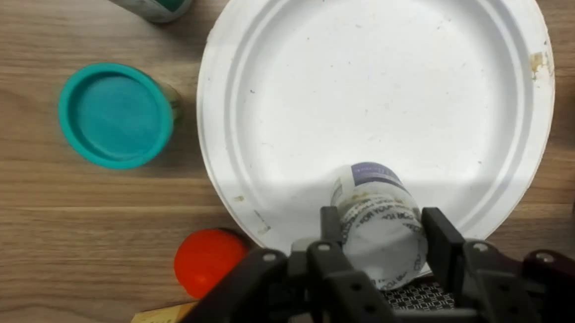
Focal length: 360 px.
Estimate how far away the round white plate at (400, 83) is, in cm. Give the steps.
Real size ≈ 21.8 cm
Edge pixels: (198, 126), (549, 126)
Size in pixels = 549 - 198 = 351 px
Depth = focal length · real size / size in pixels = 360 · 21.8 / 351 = 22.4 cm
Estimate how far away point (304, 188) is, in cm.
24.6
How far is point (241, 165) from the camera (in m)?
0.226
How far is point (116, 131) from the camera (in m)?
0.179
